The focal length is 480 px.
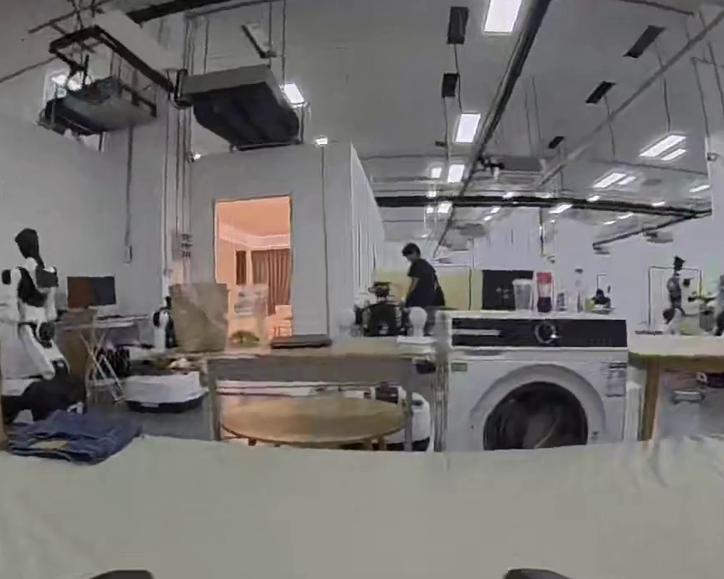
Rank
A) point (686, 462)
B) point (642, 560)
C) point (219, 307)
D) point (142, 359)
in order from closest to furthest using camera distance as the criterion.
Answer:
1. point (642, 560)
2. point (686, 462)
3. point (219, 307)
4. point (142, 359)

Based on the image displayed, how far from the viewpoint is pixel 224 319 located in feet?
5.221

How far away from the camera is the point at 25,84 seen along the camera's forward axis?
4.815 meters

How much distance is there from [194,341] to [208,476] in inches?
31.86

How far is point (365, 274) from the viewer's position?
7305 millimetres

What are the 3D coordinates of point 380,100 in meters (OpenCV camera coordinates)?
(0.382, -3.614, 8.716)

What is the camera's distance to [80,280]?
15.344 feet

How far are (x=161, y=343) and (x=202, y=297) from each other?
231.6 centimetres

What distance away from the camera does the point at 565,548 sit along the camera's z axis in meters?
0.518

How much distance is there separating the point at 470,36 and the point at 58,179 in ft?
20.409

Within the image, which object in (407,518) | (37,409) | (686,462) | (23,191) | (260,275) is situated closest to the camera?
(407,518)

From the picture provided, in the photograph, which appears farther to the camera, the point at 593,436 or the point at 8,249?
the point at 8,249

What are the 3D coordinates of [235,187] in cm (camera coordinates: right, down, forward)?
(-174.0, -146.0, 644.7)

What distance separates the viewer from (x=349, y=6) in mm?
6051

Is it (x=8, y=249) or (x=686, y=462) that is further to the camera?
(x=8, y=249)

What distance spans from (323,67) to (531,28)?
4302 millimetres

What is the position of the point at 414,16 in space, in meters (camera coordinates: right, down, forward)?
(0.823, -4.039, 6.368)

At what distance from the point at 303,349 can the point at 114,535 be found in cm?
110.9

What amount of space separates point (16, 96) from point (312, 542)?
6.615 meters

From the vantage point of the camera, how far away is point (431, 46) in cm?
719.6

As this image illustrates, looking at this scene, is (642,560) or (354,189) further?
(354,189)

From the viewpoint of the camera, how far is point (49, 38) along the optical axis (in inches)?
185.80

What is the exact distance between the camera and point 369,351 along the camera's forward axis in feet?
5.082
